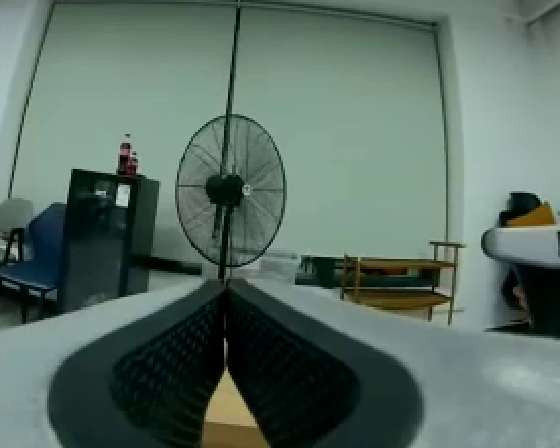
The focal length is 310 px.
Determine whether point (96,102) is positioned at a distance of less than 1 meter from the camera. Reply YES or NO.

NO.

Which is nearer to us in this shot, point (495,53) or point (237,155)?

Point (237,155).

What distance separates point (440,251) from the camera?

Approx. 2.3 meters.

